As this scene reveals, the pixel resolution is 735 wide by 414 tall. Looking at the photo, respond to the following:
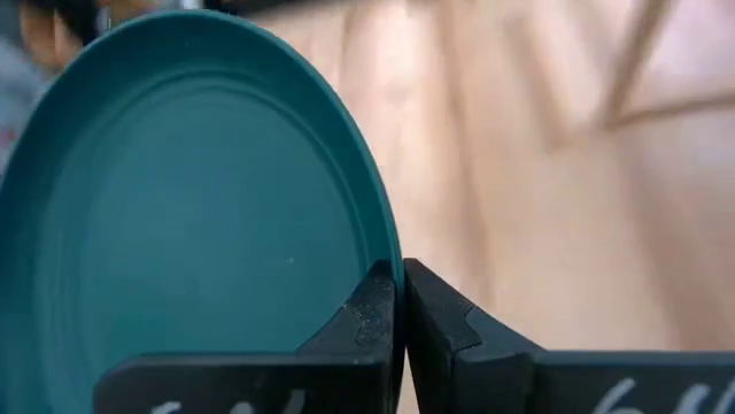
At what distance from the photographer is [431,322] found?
7.1cm

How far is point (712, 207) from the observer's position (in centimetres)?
26.9

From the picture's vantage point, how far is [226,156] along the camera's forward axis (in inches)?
5.59

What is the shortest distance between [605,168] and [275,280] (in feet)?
0.969

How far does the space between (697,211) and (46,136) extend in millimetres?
399

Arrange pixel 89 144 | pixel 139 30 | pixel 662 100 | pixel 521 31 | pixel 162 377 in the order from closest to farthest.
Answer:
pixel 162 377, pixel 139 30, pixel 89 144, pixel 662 100, pixel 521 31

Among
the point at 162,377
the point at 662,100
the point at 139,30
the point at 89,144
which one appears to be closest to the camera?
the point at 162,377

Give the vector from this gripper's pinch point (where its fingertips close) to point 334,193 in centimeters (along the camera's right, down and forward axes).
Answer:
(-2.1, -2.4, 1.7)

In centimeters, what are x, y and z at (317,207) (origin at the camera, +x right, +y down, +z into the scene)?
(-1.7, -0.1, 12.9)

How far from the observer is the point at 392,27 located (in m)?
0.469

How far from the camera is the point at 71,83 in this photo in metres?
0.147

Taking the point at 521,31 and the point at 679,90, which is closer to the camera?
the point at 679,90

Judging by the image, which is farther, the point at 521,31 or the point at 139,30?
the point at 521,31

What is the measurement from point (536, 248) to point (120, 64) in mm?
286

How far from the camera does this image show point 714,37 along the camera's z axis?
13.24 inches

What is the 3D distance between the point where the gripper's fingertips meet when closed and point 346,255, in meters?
0.023

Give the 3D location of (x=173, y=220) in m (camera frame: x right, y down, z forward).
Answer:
(-0.076, 0.004, 0.147)

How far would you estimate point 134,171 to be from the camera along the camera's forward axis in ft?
0.507

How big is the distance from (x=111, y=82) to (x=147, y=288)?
84mm

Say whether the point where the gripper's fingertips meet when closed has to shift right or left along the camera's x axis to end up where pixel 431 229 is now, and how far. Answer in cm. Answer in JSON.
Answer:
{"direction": "right", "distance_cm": 4.6}

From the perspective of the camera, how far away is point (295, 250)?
0.130 metres

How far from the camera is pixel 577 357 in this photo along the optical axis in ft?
0.116

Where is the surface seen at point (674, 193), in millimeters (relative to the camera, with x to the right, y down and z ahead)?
(237, -12, 281)

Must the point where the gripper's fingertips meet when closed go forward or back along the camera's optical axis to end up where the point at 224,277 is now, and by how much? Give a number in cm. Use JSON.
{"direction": "forward", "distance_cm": 2.9}

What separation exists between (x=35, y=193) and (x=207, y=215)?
0.287ft

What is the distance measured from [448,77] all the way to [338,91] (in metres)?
0.127

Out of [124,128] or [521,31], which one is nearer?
[124,128]
